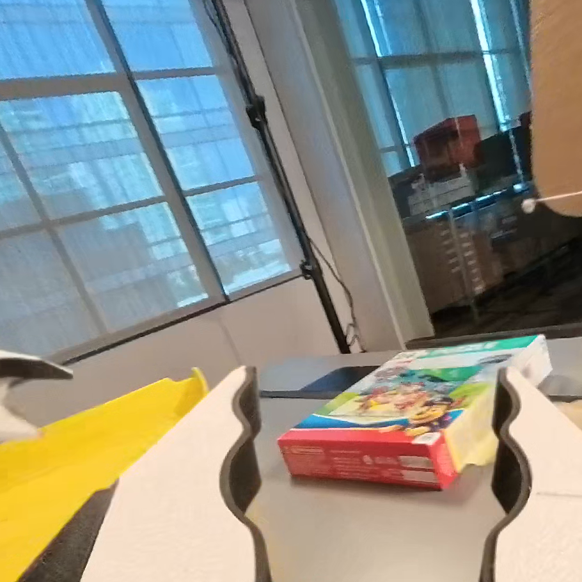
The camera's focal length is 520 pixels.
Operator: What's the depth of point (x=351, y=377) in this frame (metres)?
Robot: It's roughly 0.745 metres from the lens.
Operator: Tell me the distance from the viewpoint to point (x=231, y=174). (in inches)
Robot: It's roughly 150.8 inches from the lens.
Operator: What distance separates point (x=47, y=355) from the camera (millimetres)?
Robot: 2992 millimetres.
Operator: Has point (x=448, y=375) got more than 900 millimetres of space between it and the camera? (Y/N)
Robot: N
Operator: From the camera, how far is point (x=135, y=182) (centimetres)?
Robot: It's roughly 348.0 centimetres from the lens.
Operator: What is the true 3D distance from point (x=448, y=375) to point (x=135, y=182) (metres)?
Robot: 3.248 metres or so.
